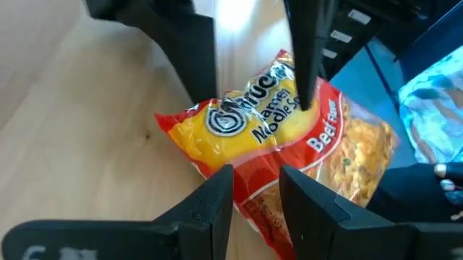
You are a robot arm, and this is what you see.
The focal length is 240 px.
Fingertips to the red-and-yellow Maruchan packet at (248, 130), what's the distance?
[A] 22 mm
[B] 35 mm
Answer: [B]
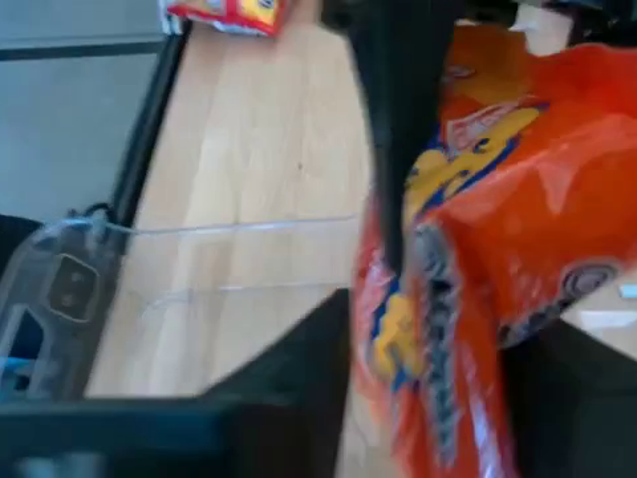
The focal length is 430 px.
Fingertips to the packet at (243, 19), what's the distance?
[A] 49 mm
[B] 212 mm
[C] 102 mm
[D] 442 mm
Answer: [D]
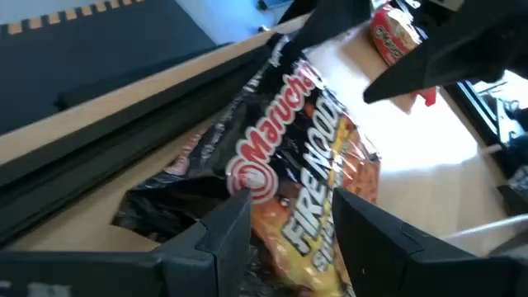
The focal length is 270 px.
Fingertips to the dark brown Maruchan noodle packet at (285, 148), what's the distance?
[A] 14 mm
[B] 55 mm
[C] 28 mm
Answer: [C]
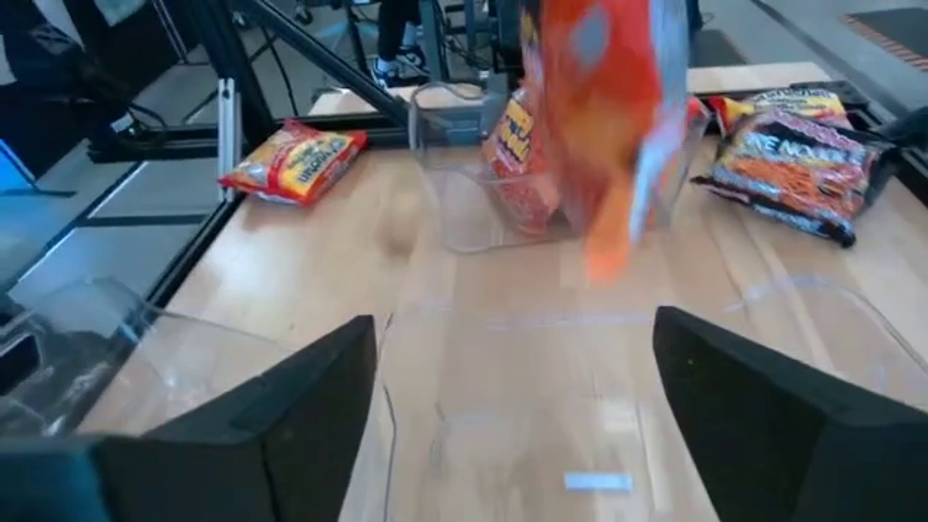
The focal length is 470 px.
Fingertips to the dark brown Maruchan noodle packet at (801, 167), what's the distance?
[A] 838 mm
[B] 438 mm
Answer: [B]
